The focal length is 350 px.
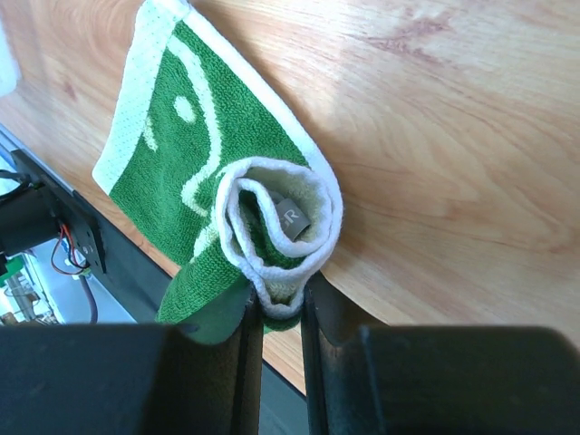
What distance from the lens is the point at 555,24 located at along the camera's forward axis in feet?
0.25

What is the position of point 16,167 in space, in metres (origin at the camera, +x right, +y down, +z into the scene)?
(-0.342, -0.062, 0.440)

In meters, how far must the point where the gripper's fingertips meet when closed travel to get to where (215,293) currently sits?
0.03

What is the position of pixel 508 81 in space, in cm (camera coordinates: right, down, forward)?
(5.5, -3.3, 8.5)

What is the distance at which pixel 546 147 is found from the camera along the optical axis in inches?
3.38

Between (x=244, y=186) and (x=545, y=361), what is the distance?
104 mm

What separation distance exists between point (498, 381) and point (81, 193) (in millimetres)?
387

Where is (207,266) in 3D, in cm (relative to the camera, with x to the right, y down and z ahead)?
(-3.3, 2.2, 15.0)

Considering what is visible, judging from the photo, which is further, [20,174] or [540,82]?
[20,174]

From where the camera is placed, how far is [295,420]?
23.3cm

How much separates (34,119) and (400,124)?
1.239 ft

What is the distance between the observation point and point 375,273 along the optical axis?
138 mm

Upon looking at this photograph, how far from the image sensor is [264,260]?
12.7cm

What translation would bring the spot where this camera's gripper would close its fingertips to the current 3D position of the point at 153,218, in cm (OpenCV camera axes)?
(-7.5, -1.9, 5.1)

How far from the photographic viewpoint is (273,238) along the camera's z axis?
120 millimetres

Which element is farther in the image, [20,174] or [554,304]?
[20,174]

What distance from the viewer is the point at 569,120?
8.1 centimetres

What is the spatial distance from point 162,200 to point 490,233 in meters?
0.15

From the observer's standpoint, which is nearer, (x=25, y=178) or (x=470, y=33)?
(x=470, y=33)

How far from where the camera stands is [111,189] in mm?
207

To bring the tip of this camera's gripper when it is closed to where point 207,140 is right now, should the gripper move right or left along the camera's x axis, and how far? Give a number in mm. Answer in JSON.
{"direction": "left", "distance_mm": 33}

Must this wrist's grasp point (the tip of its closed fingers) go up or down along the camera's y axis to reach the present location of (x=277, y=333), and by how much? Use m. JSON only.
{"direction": "down", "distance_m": 0.049}

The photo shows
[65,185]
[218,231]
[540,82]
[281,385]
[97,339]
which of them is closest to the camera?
[97,339]

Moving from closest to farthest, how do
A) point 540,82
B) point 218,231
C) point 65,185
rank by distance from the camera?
point 540,82 < point 218,231 < point 65,185

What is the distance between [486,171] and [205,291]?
0.12 m

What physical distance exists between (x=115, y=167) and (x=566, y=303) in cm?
21.0

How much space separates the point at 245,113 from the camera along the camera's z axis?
137 millimetres
